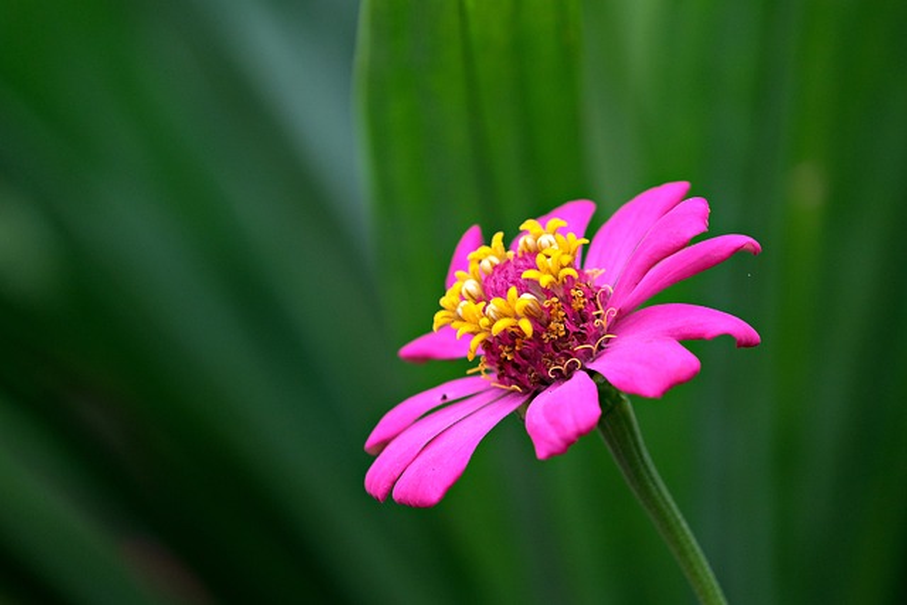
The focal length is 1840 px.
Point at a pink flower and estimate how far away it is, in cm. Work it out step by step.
Pixel: (553, 333)
Edges: (366, 475), (706, 225)
Apparent size = sqrt((706 - 366)^2 + (475 - 225)^2) = 422 px
Actual size: about 4.8 cm
Depth = focal length * actual size / apparent size = 1840 * 4.8 / 422 = 20.9 cm
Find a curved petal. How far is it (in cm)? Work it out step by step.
Pixel: (683, 268)
Edges: (610, 305), (748, 237)
Apparent size = sqrt((748 - 610)^2 + (305 - 237)^2) = 154 px
Actual size: about 1.7 cm
Depth = focal length * actual size / apparent size = 1840 * 1.7 / 154 = 20.3 cm
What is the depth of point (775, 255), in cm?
27.0
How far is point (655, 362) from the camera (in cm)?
18.5
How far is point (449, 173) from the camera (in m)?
0.270
